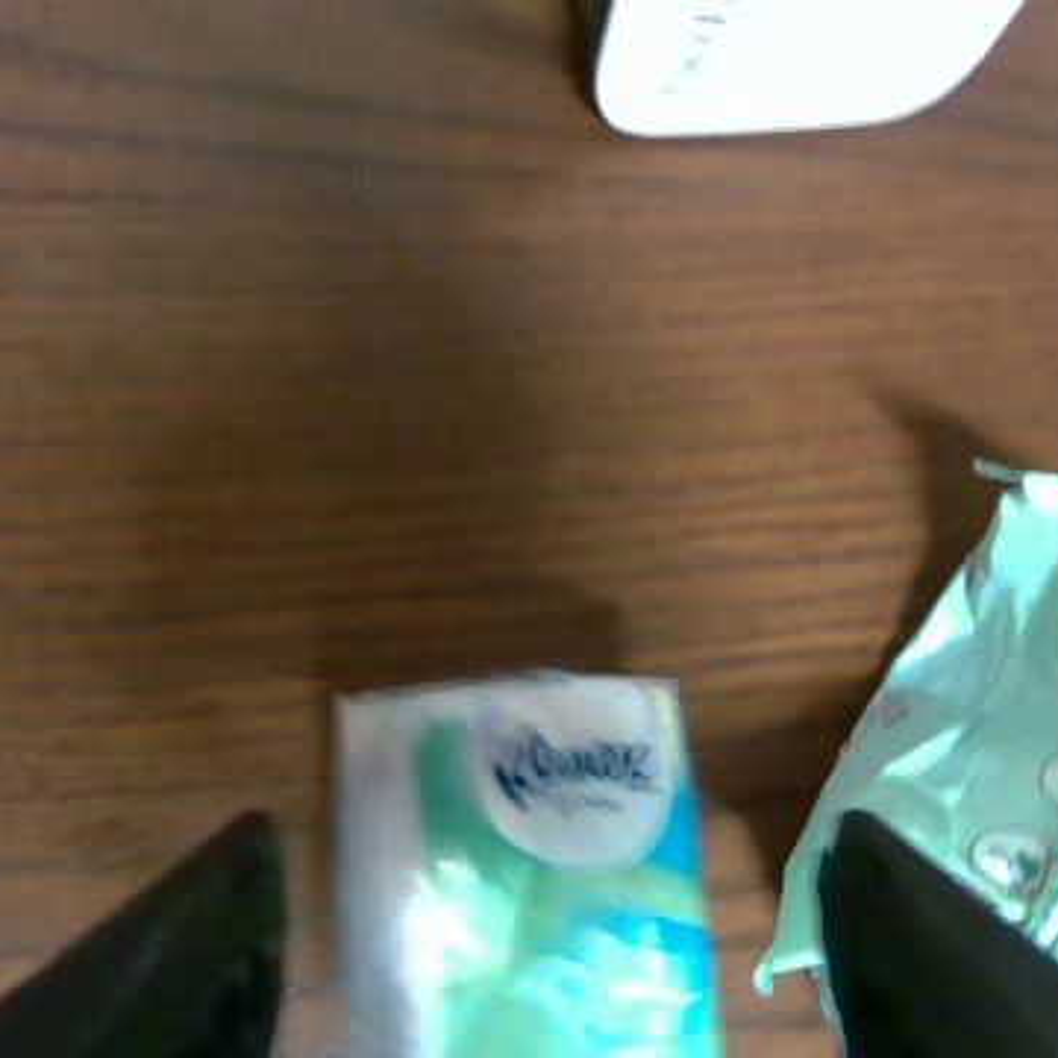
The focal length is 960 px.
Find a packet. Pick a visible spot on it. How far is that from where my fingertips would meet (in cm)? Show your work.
Where the fingertips would meet: at (535, 868), depth ~ 9.5 cm
Packet: at (527, 950), depth ~ 13.6 cm
Forward = object depth - fingertip depth = 13.6 - 9.5 = 4.1 cm
Right of the fingertips ~ -0.2 cm
Down from the fingertips ~ 2.6 cm
Total distance = sqrt(forward**2 + right**2 + down**2) = sqrt(4.1**2 + (-0.2)**2 + 2.6**2) = 4.9 cm
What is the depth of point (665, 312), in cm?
19.7
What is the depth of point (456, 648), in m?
0.173
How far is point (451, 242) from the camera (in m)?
0.189
